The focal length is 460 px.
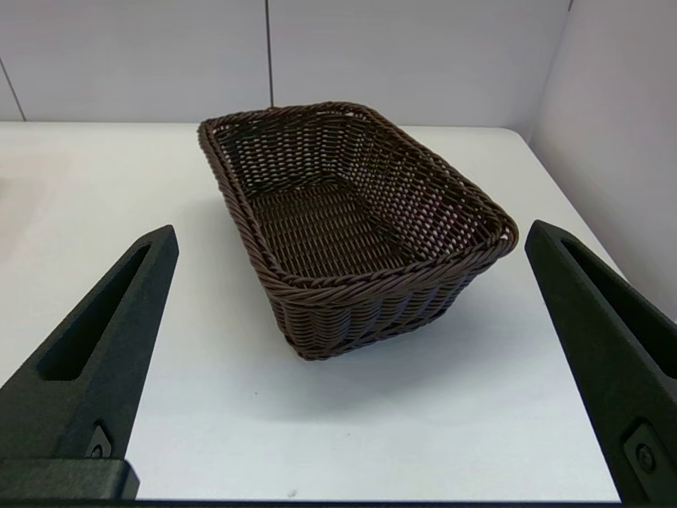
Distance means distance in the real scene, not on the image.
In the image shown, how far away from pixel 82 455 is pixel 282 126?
0.474 m

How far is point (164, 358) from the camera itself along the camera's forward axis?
1.118 feet

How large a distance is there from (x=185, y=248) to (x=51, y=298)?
0.127m

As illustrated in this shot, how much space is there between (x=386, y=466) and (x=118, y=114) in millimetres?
642

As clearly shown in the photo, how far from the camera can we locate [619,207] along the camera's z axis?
51.4 centimetres

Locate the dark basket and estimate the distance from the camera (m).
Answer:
(351,219), 0.488 m

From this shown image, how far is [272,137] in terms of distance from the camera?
50.9cm

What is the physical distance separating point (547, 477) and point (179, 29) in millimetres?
643

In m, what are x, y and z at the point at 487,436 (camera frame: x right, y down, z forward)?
(0.097, 0.119, 0.302)

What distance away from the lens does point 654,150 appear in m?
0.461

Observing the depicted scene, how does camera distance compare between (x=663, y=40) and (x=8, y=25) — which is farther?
(x=8, y=25)

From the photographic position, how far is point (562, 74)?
2.049 ft

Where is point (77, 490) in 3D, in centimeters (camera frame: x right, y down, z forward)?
(-3.3, 3.0, 5.6)

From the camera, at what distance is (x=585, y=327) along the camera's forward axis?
0.329 feet

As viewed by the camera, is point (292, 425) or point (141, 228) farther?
point (141, 228)

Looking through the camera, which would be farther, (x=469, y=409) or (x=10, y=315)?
(x=10, y=315)

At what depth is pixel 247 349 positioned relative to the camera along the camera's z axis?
35.2 centimetres

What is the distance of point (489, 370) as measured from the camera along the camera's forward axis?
346 millimetres
